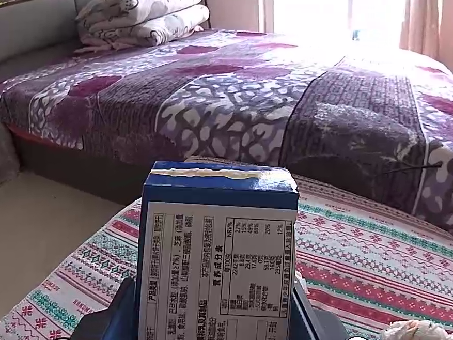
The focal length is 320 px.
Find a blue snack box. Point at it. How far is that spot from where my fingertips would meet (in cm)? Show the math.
Where the fingertips would meet: at (209, 289), depth ≈ 13.1 cm
Blue snack box: at (217, 294), depth ≈ 10.4 cm
Ahead = object depth - fingertip depth = 10.4 - 13.1 = -2.7 cm
Right of the fingertips ≈ 0.3 cm
Down from the fingertips ≈ -0.5 cm
Total distance = √(ahead² + right² + down²) = √((-2.7)² + 0.3² + (-0.5)²) = 2.8 cm
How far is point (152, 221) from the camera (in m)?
0.110
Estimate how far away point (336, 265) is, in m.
0.357
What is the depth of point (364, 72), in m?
0.817
